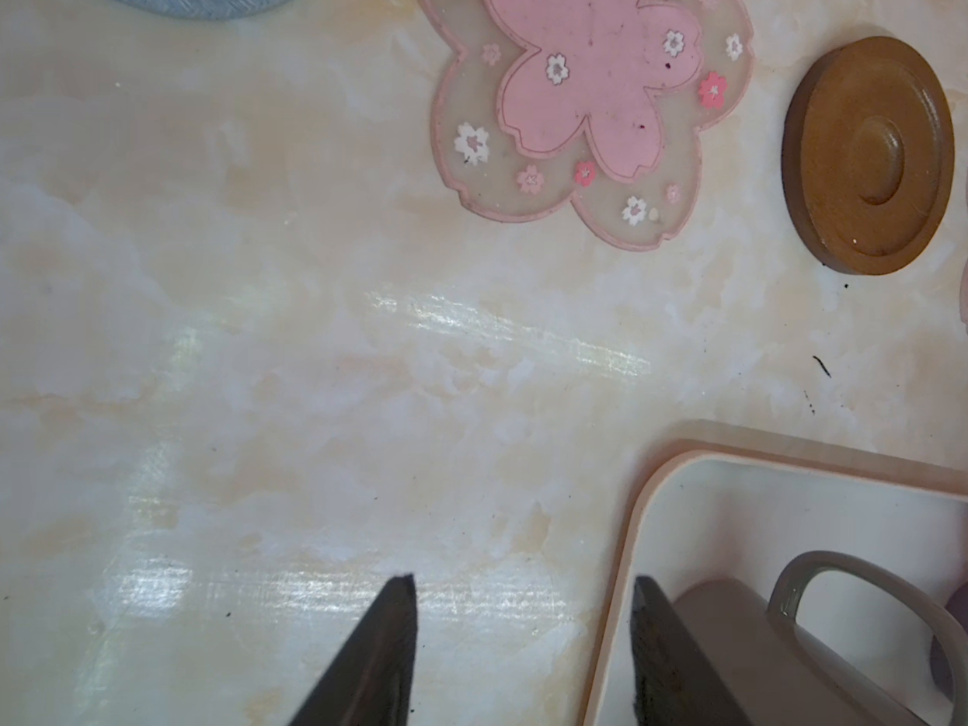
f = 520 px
- If I rotate the picture 270 degrees clockwise, is the gripper above or below the flat-lying brown disc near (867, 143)?
- below
- Of the gripper's right or left sides in the wrist camera view, which one lacks the flat-lying brown disc?
- left
